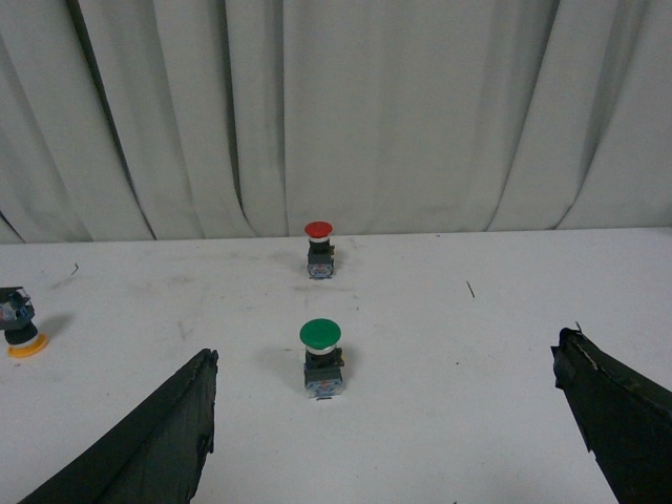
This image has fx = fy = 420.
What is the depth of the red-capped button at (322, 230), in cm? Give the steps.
Physical size: about 3.7 cm
Endpoints: (305, 230), (332, 230)
Apparent size = 332 - 305 = 27 px
Depth = focal length * physical size / apparent size = 420 * 3.7 / 27 = 57.6 cm
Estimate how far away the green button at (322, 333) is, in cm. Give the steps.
Physical size: about 3.6 cm
Endpoints: (300, 333), (340, 333)
Apparent size = 340 - 300 = 40 px
Depth = focal length * physical size / apparent size = 420 * 3.6 / 40 = 37.8 cm
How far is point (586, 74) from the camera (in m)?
0.53
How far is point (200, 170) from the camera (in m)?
0.62
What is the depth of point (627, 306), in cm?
52.6
